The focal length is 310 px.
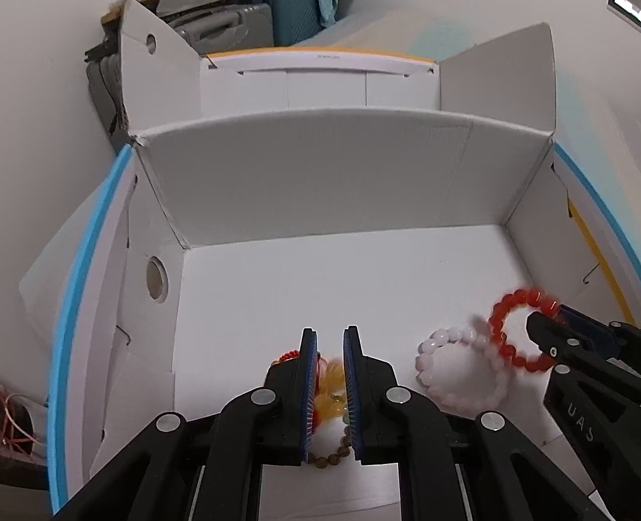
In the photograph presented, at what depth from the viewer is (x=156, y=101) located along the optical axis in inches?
7.85

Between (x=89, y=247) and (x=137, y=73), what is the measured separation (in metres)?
0.140

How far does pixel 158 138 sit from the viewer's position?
0.168m

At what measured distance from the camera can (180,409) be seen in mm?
184

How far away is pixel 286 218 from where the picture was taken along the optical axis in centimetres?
24.9

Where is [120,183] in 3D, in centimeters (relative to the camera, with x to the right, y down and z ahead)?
(-11.8, -4.6, 14.8)

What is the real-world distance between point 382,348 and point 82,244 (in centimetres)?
20.3

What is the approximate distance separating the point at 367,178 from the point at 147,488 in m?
0.224

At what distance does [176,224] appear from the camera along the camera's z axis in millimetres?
233

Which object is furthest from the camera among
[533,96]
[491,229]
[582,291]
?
[491,229]

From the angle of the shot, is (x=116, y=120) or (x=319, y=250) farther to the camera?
(x=116, y=120)

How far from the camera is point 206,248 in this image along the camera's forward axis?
0.261 m

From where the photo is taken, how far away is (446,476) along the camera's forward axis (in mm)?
47

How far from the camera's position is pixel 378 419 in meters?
0.072

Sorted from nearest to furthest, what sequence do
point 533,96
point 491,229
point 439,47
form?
point 533,96
point 491,229
point 439,47

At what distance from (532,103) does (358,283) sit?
245 mm

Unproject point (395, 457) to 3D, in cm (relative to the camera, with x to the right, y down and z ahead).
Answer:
(1.9, 5.0, 6.4)

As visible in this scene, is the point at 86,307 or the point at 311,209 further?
the point at 311,209

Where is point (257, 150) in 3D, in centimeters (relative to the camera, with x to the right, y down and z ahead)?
(-4.2, -7.4, 19.2)

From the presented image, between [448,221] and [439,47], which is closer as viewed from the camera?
[448,221]

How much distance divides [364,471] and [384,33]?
0.990 m

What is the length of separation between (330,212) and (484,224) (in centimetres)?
16.6

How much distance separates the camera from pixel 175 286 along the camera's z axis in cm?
22.9
